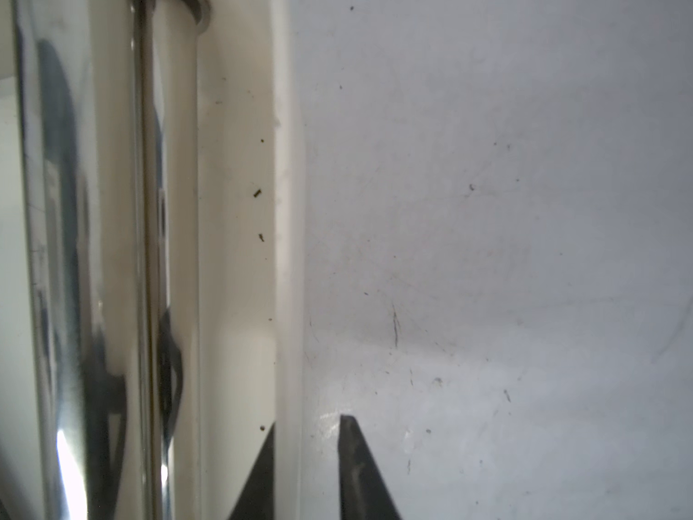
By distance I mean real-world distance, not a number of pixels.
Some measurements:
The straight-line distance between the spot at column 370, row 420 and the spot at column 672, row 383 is 11.8 cm.
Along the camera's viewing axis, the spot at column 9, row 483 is 13.0 cm out.
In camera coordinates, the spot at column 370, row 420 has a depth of 13.3 cm.
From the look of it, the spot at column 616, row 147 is 12.4 cm from the camera.
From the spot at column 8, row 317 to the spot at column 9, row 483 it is 7.6 cm.
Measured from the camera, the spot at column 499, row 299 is 12.9 cm away.
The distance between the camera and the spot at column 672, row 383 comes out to 13.4 cm.
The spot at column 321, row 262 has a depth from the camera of 12.5 cm.
